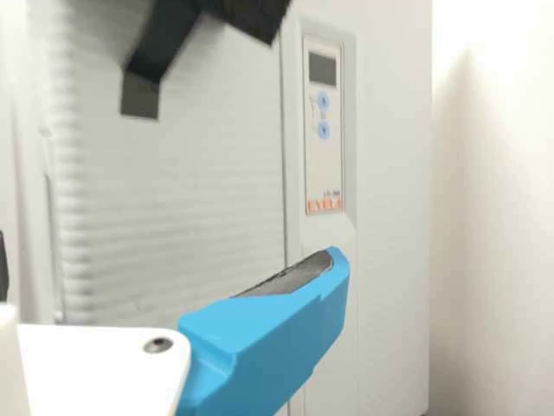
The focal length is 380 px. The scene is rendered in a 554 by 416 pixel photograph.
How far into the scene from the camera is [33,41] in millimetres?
127

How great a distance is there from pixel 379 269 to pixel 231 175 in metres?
0.108

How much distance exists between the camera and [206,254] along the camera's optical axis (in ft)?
0.502

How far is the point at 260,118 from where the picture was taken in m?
0.164

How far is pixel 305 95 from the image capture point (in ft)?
0.577

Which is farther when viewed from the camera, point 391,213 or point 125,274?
point 391,213

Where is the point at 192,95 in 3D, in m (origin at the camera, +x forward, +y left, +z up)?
(0.145, 0.034, 0.043)

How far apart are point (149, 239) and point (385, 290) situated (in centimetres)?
14.1

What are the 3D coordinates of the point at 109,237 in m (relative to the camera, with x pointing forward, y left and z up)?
(0.132, 0.060, -0.011)

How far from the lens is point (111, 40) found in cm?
12.7

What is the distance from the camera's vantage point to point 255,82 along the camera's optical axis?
6.34 inches

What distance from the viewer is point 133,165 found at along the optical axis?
0.443ft

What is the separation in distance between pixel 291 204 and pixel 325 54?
74 millimetres

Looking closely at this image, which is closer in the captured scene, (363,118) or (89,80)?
(89,80)

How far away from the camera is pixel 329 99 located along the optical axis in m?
0.185

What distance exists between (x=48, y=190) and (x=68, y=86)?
37mm

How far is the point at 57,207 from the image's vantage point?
128mm

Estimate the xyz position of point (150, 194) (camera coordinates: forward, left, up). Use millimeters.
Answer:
(139, 48, 5)

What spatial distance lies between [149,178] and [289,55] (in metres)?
0.084
